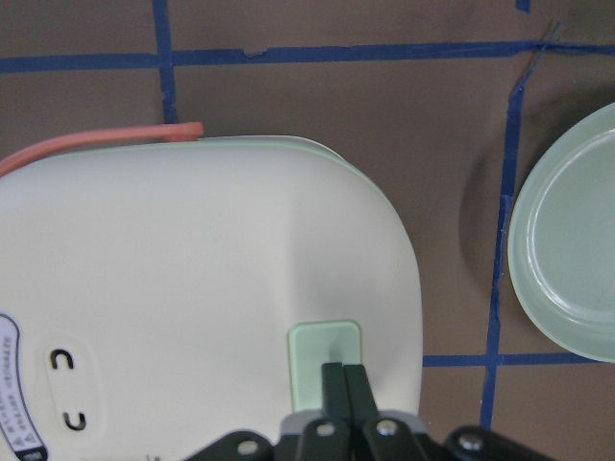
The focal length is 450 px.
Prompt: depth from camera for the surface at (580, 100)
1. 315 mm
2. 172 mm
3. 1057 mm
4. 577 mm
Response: 1. 315 mm

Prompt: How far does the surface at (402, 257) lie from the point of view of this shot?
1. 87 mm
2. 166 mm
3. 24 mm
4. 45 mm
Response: 2. 166 mm

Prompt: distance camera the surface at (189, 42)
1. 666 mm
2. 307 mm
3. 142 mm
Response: 2. 307 mm

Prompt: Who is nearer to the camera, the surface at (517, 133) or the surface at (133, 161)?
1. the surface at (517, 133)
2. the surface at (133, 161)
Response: 2. the surface at (133, 161)

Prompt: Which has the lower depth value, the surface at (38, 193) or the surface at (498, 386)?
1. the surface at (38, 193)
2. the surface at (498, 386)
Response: 1. the surface at (38, 193)

